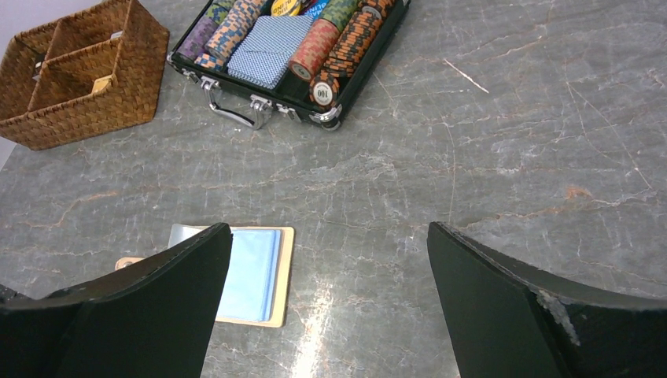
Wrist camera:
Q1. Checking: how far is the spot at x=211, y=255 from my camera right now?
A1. 124 mm

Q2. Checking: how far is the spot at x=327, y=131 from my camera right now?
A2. 411 mm

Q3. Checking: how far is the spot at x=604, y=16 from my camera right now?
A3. 359 mm

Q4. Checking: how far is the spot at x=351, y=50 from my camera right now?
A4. 393 mm

